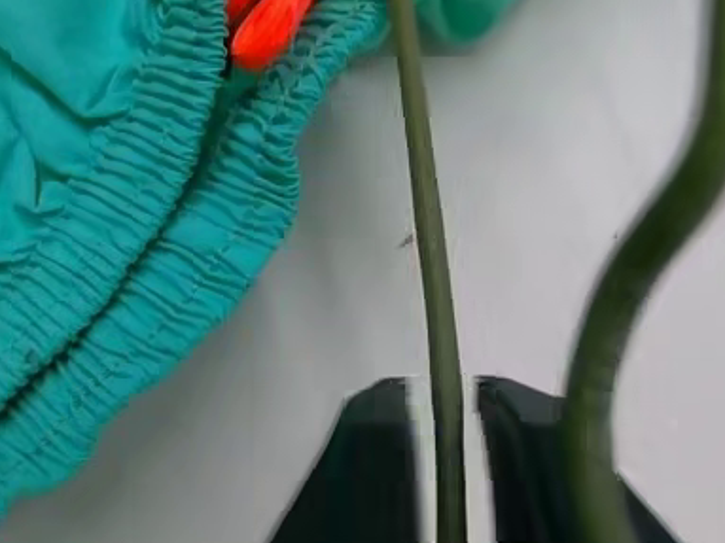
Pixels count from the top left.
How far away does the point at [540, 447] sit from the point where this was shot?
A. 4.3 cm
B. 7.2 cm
B
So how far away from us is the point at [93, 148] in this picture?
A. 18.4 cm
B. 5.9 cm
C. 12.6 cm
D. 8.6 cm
C
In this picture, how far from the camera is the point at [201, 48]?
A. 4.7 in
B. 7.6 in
A
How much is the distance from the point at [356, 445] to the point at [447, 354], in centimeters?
2.1 cm.
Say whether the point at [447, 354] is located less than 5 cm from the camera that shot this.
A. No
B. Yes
A
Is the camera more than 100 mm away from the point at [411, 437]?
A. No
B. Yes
A
